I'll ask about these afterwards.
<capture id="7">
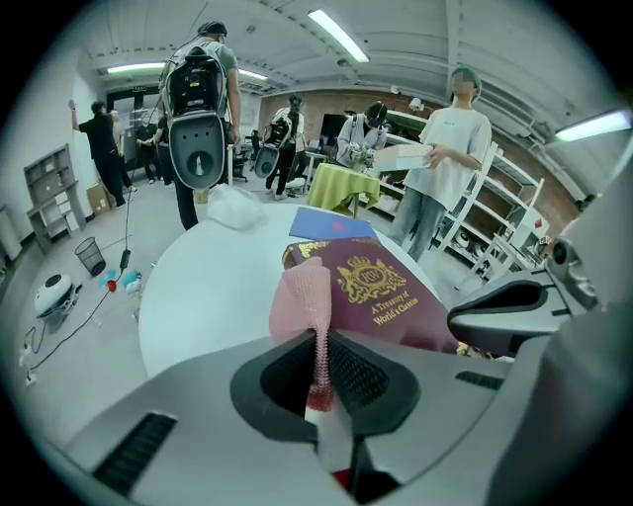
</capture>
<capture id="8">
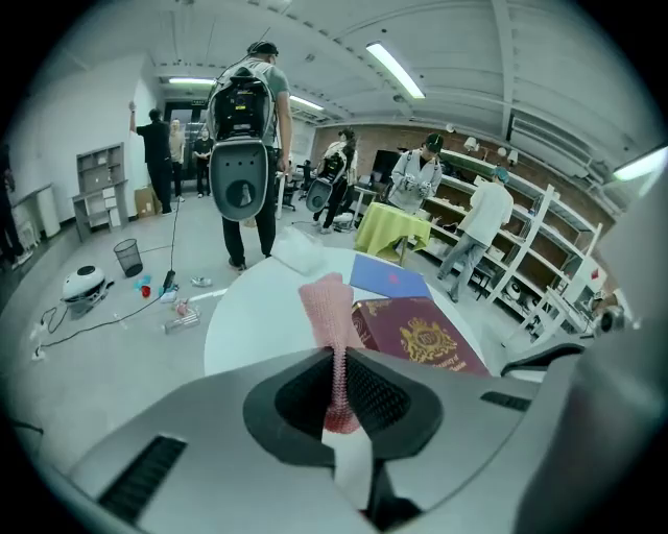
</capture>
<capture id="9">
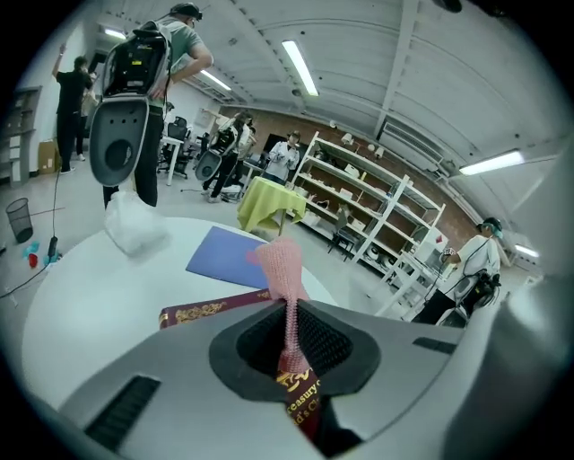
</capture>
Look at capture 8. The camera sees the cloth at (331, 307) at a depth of 11.1 centimetres.
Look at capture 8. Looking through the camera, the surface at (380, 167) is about 298.1 centimetres away.
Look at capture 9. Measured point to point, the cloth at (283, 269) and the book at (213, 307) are 8.2 centimetres apart.
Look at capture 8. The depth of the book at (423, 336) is 18.9 centimetres.
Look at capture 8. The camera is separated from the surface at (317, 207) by 205.8 centimetres.
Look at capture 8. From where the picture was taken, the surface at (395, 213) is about 116.9 centimetres away.
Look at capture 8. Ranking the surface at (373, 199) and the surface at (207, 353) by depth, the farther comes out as the surface at (373, 199).
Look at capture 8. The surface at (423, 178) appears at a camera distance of 139.6 centimetres.
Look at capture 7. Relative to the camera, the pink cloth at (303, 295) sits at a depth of 11.1 centimetres.
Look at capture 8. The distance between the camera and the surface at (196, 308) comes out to 82.5 centimetres.
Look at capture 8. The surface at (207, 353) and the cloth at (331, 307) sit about 16.8 centimetres from each other.
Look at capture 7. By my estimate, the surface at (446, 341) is 12.1 centimetres from the camera.
